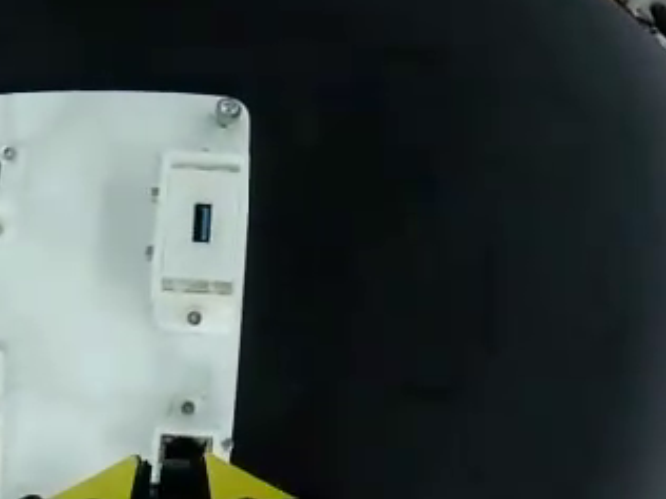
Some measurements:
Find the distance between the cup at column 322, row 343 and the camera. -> Not in this picture.
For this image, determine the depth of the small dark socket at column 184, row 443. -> 12.6 cm.
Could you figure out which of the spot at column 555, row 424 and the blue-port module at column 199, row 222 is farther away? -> The spot at column 555, row 424.
